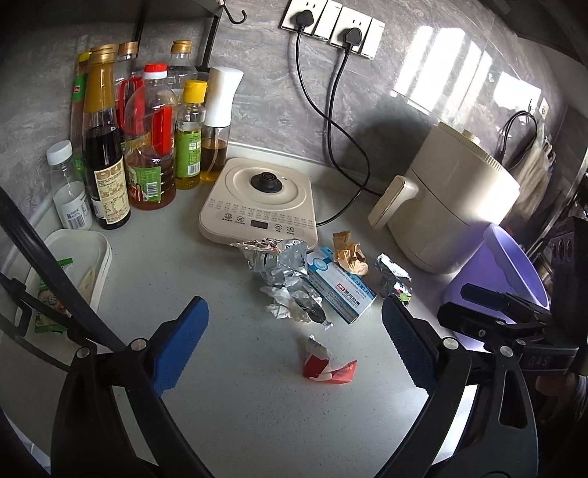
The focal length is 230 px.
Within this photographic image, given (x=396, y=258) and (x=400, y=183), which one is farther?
(x=396, y=258)

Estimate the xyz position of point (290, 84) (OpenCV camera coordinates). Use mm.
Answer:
(-5, -279, 351)

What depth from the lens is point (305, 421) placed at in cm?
16.9

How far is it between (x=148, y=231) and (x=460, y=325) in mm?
362

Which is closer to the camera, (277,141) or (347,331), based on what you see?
(347,331)

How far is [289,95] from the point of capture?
1.201 feet

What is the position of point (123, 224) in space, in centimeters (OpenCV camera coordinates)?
(-25.1, -1.7, 26.6)

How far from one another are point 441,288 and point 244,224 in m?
0.389

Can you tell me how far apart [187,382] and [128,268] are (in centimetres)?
15.6

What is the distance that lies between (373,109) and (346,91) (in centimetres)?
6.9

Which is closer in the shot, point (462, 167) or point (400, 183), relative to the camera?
point (462, 167)

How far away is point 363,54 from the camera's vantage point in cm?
29.6

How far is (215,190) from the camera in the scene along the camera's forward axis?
1.105 feet

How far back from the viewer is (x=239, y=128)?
1.330 ft

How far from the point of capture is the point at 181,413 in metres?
0.141

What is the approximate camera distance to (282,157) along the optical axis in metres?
0.448

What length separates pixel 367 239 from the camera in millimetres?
410
